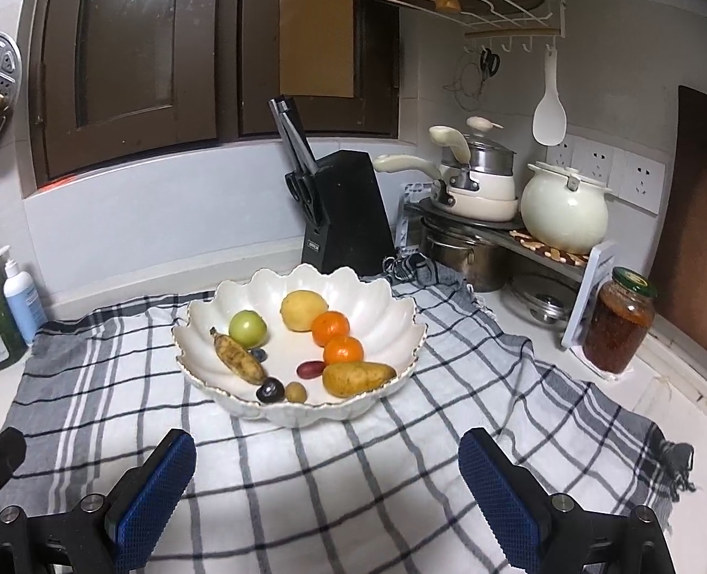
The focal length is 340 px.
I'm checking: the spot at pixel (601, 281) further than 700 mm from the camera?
no
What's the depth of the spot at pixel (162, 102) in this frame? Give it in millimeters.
approximately 459 mm
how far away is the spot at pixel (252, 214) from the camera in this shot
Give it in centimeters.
approximately 59.9 cm
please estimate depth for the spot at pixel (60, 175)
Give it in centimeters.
approximately 42.1 cm
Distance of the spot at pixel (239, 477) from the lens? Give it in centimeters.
approximately 25.4 cm
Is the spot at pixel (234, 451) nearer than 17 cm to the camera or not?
no
